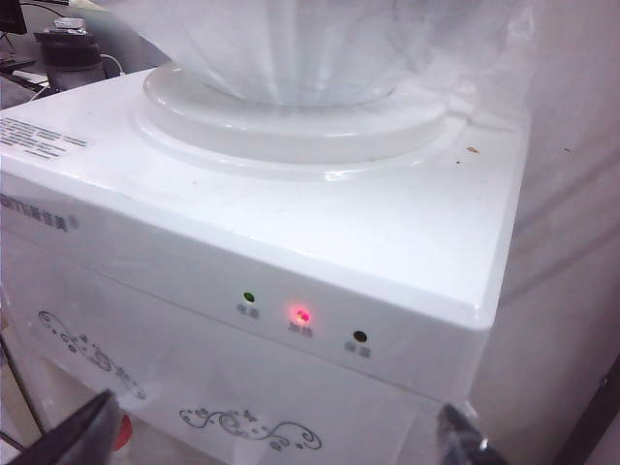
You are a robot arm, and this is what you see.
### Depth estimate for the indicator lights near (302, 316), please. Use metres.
0.171 metres.

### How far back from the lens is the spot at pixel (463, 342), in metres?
0.150 metres.

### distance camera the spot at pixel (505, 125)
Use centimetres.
29.3 centimetres.

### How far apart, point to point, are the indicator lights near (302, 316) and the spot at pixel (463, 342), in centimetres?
5.9 centimetres.

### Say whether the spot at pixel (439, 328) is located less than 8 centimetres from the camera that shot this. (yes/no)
No.

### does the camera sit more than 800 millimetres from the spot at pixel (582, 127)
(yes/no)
No.

